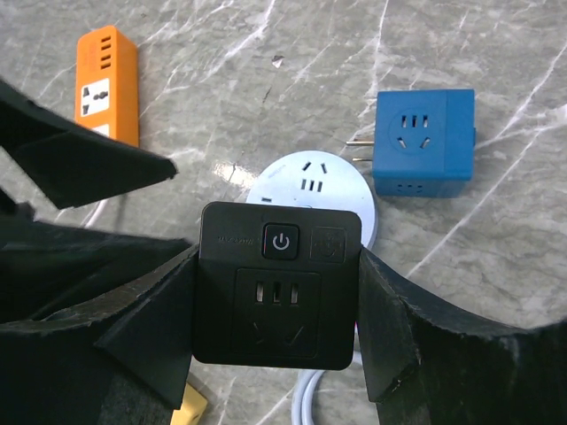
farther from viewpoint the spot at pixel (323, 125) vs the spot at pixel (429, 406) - the spot at pixel (323, 125)
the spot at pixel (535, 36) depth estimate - 26.2 cm
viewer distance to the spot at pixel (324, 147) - 29.4 cm
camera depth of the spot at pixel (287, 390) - 26.9 cm
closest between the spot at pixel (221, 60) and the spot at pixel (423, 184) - the spot at pixel (423, 184)
